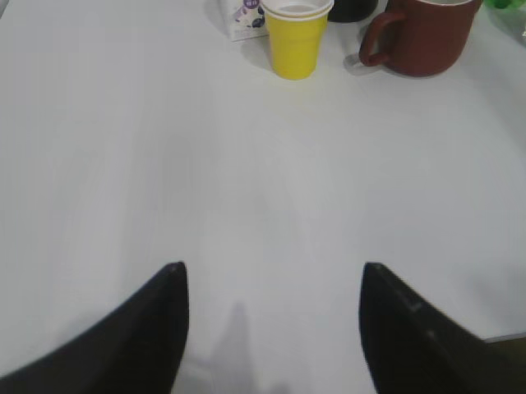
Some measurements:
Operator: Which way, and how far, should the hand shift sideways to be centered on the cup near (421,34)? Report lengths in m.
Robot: 0.150 meters right
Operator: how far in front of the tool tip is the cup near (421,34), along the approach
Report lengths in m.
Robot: 0.326 meters
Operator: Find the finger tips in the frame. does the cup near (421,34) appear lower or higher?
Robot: higher
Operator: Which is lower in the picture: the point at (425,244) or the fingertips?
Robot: the fingertips
